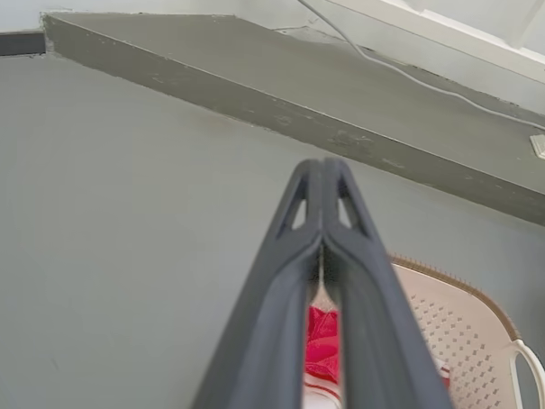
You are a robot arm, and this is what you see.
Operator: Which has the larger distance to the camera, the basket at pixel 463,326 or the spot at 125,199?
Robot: spot at 125,199
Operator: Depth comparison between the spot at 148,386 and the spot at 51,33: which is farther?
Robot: spot at 51,33
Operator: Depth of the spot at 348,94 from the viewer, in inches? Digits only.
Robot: 33
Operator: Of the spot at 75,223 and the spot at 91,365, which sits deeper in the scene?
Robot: spot at 75,223
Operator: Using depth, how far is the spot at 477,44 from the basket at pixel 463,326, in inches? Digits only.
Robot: 20
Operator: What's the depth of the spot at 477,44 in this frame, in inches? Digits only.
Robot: 29
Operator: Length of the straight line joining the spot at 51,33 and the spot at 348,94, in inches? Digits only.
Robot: 22
